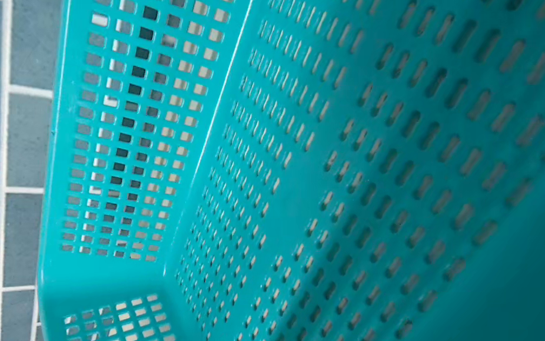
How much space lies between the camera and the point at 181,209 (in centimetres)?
26.2

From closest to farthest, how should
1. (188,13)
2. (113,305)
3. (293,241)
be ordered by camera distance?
(293,241) → (188,13) → (113,305)

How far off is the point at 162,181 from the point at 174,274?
6.2cm

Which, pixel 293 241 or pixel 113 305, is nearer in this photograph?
pixel 293 241

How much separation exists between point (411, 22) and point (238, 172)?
0.348 ft

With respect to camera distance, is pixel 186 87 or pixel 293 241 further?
pixel 186 87

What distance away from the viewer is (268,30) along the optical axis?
0.216 metres

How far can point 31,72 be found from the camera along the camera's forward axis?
1.050ft

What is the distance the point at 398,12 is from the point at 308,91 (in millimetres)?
44

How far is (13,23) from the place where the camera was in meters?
0.300

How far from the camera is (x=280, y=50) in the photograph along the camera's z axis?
20.7cm

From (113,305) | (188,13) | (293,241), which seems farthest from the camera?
(113,305)

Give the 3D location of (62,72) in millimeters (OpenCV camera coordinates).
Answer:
(-107, -46, 197)

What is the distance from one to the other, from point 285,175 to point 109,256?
0.136 m

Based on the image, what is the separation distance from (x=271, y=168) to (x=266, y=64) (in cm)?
5.0

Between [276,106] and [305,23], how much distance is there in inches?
1.36

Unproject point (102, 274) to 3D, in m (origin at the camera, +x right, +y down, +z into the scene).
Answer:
(-0.115, 0.066, 0.248)

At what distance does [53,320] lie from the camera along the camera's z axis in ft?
0.723

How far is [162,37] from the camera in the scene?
0.716 ft

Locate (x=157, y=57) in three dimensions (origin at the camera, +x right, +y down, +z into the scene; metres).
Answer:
(-0.063, -0.056, 0.220)

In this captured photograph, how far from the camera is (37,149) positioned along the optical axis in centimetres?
34.8

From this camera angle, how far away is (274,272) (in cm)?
18.4

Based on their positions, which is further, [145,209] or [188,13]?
[145,209]
